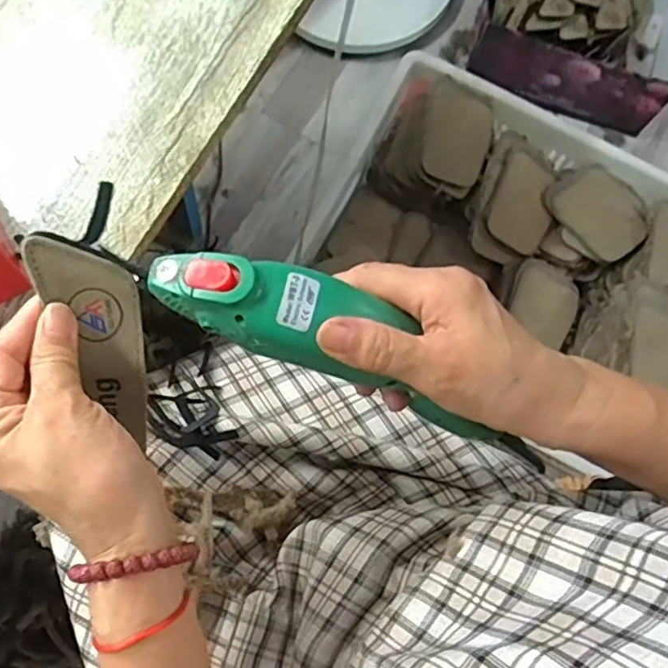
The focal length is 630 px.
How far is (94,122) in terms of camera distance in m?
0.469

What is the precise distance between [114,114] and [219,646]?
14.82 inches

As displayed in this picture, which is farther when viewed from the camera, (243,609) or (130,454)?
(243,609)

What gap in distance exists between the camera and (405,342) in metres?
0.285

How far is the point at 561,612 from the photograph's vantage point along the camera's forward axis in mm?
247

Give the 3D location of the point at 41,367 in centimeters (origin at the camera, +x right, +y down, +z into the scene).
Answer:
(-13.1, 1.6, 27.3)

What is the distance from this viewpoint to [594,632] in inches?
9.01

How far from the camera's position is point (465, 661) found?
23.7 cm

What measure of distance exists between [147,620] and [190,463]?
0.595ft

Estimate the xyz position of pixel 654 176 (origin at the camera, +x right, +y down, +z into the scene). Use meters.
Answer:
(0.423, -0.197, 0.916)

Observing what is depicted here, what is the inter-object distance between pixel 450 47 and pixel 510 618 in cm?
114.9

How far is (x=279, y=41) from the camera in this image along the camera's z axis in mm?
508

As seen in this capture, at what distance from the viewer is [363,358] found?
0.283 metres

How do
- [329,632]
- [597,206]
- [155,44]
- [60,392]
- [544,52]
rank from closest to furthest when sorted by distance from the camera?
1. [60,392]
2. [329,632]
3. [155,44]
4. [597,206]
5. [544,52]

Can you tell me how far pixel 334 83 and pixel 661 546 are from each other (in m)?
1.076

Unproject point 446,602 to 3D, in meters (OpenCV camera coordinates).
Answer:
(0.054, 0.133, 0.294)

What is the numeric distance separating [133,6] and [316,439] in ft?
1.156

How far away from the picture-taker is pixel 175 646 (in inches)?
9.98

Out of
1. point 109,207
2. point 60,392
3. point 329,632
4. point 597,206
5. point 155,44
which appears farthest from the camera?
point 597,206

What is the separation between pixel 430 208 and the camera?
0.935 m

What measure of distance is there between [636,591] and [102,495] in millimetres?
218

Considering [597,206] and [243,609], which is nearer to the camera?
[243,609]

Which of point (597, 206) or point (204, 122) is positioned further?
point (597, 206)
